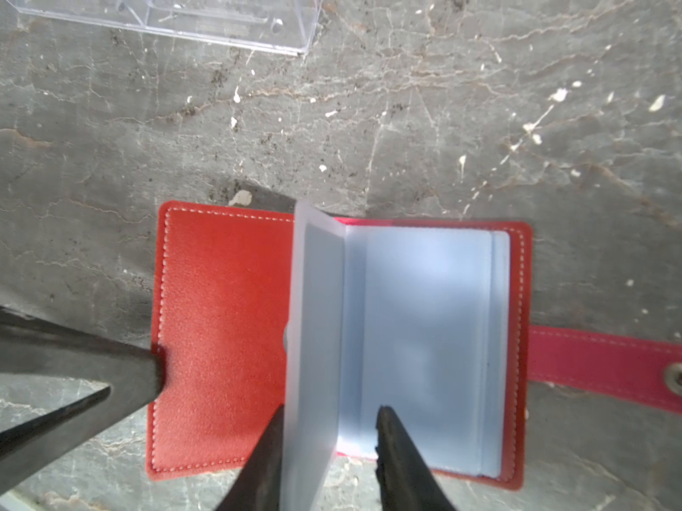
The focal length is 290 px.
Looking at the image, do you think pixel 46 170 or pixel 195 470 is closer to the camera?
pixel 195 470

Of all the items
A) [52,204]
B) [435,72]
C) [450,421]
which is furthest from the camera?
[52,204]

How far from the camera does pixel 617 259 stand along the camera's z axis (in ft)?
0.40

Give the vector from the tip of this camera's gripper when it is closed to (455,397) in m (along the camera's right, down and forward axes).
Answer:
(0.049, 0.003, 0.022)

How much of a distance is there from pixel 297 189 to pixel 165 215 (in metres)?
0.06

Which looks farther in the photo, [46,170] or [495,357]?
[46,170]

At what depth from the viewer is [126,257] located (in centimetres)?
15.9

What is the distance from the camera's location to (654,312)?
0.12 metres

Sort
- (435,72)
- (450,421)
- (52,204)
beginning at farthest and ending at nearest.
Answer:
(52,204)
(435,72)
(450,421)

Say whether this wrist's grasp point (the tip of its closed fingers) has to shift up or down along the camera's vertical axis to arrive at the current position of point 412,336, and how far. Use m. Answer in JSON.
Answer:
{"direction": "up", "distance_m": 0.019}

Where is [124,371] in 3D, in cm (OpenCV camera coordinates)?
(-8.0, 4.0, 10.4)

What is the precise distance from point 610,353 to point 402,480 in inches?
4.44

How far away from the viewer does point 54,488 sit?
0.16 metres

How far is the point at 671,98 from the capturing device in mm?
122

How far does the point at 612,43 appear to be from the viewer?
0.13m

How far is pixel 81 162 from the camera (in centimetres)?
16.6

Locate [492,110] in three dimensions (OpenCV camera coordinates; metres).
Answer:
(0.069, -0.062, 0.132)

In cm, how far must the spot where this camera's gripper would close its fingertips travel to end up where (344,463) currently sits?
6.0

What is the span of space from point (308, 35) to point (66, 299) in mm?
194

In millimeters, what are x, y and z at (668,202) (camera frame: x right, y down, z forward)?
(135, -21, 121)

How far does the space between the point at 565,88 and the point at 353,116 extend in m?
0.09

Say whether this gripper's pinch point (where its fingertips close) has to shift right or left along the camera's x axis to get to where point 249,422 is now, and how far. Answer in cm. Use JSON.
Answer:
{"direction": "left", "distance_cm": 3.5}

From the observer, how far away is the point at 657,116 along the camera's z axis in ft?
0.40

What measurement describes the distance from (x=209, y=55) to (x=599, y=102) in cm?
19.1

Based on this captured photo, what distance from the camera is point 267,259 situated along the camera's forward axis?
0.12 m

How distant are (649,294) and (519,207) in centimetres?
6.0
